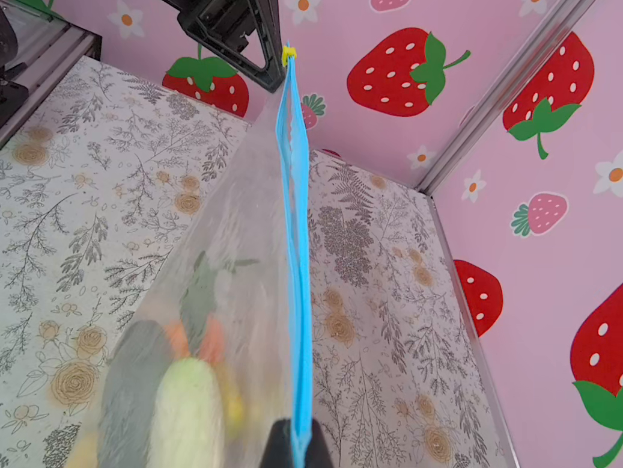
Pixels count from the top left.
The point at [584, 400] sits 523 millimetres from the camera.
Looking at the point at [438, 352] and the point at [0, 160], the camera sits closer to the point at [0, 160].
distance from the point at [617, 308] to the point at [584, 400] is roughly 115 millimetres
With the point at [617, 308] set to zero depth, the point at [397, 175] sits at 418 millimetres.
In the real scene, the point at [481, 14] and the point at [0, 160] are separated by 766 millimetres, point to point.
Along the camera's viewing axis, the point at [448, 254] is 785 millimetres out.
The camera is separated from the point at [481, 14] by 703 millimetres.
